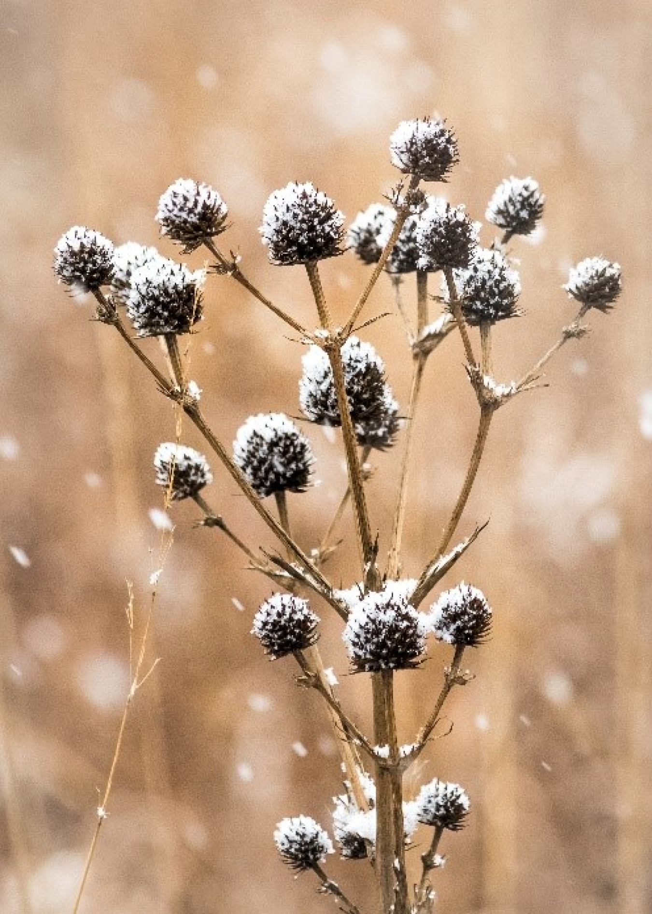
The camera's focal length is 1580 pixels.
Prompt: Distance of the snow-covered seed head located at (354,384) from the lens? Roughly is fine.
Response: 0.37m

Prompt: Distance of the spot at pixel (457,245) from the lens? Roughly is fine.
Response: 0.35m

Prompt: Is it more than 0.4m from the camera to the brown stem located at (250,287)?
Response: No

